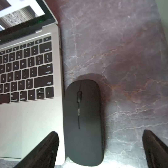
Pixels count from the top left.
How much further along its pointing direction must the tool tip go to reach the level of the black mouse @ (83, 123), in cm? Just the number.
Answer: 4.4
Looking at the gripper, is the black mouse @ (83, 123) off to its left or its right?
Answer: left
